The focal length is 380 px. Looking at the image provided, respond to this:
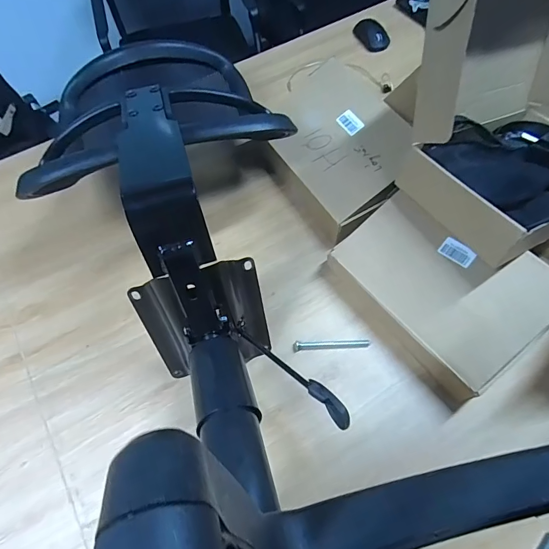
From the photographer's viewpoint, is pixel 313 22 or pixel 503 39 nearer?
pixel 503 39

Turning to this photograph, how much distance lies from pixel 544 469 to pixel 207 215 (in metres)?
0.638

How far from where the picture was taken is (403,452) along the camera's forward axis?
1.829ft

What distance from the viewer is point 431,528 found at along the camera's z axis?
0.978 feet

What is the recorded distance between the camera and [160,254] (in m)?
0.412

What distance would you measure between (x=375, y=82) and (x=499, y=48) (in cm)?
30.6

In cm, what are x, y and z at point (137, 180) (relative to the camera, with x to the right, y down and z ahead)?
(-14.4, -9.9, 39.9)

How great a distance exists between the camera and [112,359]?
62.7 cm

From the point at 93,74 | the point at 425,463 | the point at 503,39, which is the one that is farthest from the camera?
the point at 93,74

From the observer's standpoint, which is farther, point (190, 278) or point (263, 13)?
point (263, 13)

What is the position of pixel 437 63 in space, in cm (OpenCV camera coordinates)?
(20.7, -26.7, 47.9)

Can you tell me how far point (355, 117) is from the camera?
0.695 meters

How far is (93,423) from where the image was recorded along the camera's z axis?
0.587 meters

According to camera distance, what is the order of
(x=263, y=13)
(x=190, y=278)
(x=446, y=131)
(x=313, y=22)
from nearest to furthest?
(x=190, y=278)
(x=446, y=131)
(x=263, y=13)
(x=313, y=22)

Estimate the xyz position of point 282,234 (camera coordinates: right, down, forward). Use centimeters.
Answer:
(1.6, -7.8, 73.9)

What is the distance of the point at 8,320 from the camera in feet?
2.190

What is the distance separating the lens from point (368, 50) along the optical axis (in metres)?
0.986

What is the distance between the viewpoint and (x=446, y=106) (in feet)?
1.597

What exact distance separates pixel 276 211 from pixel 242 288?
297mm

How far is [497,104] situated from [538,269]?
13.63 inches

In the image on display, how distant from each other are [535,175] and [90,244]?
2.759ft

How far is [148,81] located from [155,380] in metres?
0.622

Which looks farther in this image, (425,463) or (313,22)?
(313,22)
